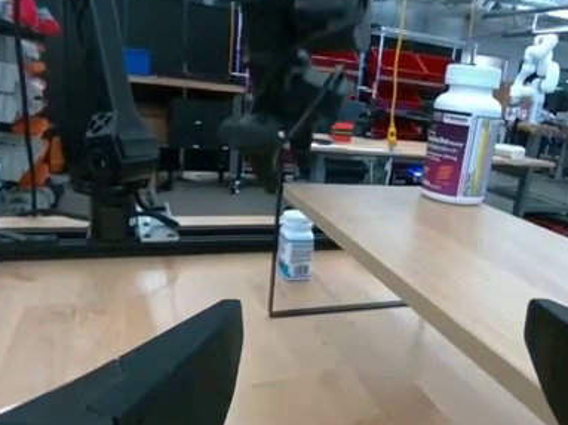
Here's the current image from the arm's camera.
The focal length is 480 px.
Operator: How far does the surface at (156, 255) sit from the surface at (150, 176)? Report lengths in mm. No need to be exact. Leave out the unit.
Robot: 104
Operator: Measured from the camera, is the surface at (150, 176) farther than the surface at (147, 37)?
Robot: nope
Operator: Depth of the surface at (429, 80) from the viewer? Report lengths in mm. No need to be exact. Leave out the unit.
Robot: 4236
